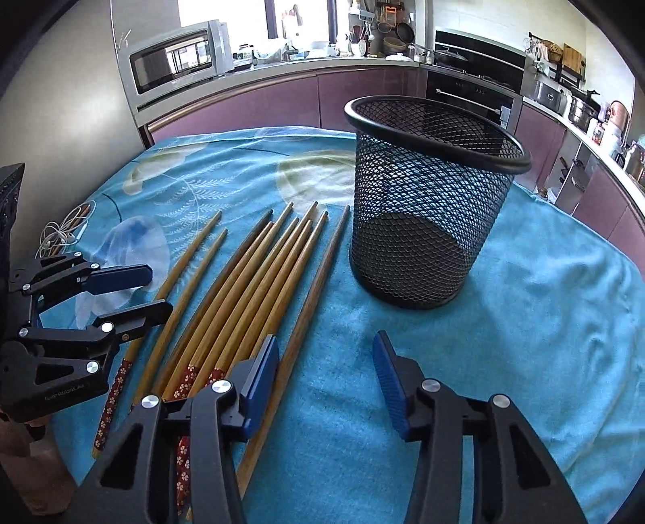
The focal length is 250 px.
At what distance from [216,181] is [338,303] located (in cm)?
20.3

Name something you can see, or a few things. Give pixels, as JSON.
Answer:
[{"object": "white earphones", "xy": [61, 234]}, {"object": "black mesh basket", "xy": [427, 210]}]

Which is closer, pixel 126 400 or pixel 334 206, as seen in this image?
pixel 126 400

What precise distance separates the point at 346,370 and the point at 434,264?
0.225ft

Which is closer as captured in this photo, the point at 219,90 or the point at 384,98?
the point at 384,98

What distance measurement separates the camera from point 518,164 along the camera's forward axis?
61 millimetres

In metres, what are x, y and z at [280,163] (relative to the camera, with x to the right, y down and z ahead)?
(-0.048, -0.129, 0.251)

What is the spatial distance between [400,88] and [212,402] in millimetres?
2125

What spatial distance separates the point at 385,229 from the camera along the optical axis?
11.1cm

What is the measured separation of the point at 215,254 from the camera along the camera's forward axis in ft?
0.572

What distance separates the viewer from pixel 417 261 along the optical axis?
0.376 feet

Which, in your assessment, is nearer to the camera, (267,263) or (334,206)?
(267,263)

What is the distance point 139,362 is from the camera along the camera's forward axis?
12.2 cm

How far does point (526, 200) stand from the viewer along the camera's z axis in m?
0.201

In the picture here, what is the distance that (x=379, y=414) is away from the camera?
0.342 feet

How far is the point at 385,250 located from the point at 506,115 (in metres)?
2.223

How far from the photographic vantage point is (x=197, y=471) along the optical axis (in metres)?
0.041

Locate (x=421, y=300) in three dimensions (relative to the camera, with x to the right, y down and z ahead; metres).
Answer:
(0.056, 0.012, 0.134)
